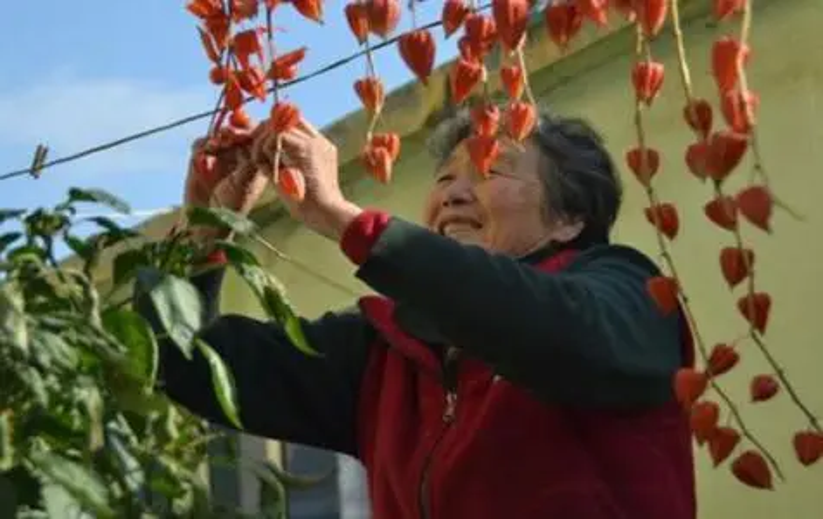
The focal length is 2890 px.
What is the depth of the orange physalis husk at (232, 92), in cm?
273.1
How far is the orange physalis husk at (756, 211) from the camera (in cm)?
240.5
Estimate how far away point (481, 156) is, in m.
2.71
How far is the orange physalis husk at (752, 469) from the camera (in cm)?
258.0
